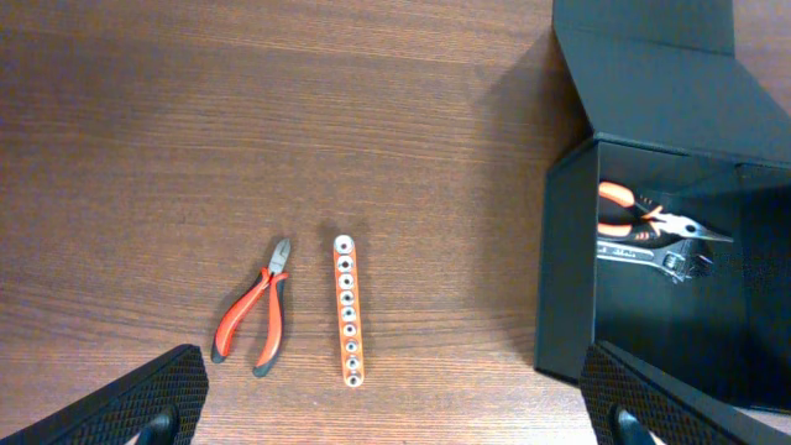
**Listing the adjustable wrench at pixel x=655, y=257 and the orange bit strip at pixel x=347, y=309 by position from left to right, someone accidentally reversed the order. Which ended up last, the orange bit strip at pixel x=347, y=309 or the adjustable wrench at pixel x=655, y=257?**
the orange bit strip

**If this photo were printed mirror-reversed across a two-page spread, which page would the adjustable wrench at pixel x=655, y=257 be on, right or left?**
left

